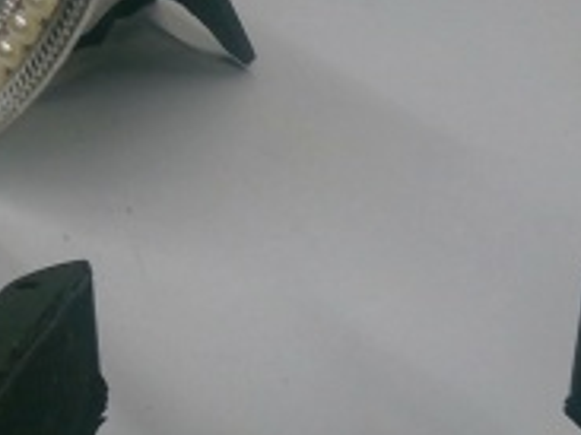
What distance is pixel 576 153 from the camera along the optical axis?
0.264 meters

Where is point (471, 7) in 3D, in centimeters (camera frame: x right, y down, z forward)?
(8.3, -9.6, 32.5)

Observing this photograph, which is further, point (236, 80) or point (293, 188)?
point (236, 80)

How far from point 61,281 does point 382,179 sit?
0.154 meters

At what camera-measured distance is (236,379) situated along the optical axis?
16.6 cm

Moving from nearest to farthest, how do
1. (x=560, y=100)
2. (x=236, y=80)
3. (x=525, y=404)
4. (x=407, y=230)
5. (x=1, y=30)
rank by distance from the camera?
(x=1, y=30), (x=525, y=404), (x=407, y=230), (x=236, y=80), (x=560, y=100)

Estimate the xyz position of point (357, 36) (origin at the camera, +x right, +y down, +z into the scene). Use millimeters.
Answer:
(27, -73, 286)

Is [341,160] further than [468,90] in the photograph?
No

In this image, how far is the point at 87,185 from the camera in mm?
198

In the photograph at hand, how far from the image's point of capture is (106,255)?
18.2 cm

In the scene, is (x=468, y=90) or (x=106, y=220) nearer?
(x=106, y=220)

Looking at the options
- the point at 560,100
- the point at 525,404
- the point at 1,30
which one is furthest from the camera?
the point at 560,100

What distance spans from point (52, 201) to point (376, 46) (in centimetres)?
15.2

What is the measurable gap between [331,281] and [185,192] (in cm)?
5.1

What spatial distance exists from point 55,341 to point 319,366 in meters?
0.103

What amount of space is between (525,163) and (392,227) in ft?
0.227

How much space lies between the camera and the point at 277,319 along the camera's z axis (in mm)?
181

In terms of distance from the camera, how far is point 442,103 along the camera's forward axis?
26.7 cm

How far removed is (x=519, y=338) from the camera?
0.642 feet

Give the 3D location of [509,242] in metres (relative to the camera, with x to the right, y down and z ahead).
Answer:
(0.070, 0.008, 0.222)

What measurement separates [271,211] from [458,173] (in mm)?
73

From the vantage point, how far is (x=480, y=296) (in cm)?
20.3

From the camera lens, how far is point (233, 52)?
251 mm
